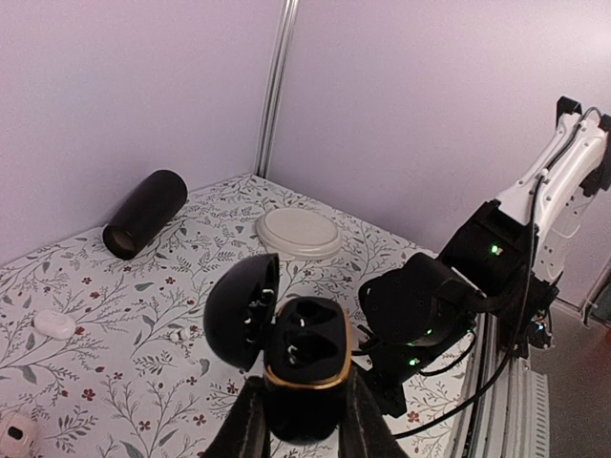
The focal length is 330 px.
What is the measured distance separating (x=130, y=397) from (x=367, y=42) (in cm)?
85.3

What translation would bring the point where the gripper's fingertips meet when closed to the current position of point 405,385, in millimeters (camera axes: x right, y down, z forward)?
(140, 170, 301)

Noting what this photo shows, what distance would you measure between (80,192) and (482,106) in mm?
860

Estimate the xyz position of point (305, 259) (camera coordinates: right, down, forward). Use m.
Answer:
(0.006, 0.066, 0.621)

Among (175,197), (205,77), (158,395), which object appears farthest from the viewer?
(205,77)

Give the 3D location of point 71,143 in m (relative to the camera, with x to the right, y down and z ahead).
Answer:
(-0.405, -0.141, 0.458)

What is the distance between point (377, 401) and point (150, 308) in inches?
13.22

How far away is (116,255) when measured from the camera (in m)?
0.50

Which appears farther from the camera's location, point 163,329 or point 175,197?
point 175,197

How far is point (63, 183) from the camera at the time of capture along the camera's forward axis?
1.549ft

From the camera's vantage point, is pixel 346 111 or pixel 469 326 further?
pixel 346 111

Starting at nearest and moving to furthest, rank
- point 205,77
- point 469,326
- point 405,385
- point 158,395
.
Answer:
1. point 469,326
2. point 158,395
3. point 405,385
4. point 205,77

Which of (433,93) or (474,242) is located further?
(433,93)

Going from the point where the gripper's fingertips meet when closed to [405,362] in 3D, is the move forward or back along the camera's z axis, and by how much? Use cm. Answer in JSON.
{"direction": "forward", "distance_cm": 18.2}

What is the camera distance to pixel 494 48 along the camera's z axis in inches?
22.41

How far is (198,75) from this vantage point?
648 mm

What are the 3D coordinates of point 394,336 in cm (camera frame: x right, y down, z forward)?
(6.7, 8.1, 22.0)

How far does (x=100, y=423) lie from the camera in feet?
0.85

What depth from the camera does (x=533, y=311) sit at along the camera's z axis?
1.602 feet

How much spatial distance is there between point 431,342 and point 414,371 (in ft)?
0.26

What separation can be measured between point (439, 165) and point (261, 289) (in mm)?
747

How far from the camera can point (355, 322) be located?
1.626 feet

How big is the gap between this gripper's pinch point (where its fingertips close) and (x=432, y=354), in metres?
0.23

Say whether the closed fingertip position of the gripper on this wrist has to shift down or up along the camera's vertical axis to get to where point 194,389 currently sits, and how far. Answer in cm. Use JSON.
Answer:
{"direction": "down", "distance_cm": 14.3}

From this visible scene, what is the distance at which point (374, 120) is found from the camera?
78.1cm

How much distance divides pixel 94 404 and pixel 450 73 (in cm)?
87.7

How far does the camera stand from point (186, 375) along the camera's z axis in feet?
1.15
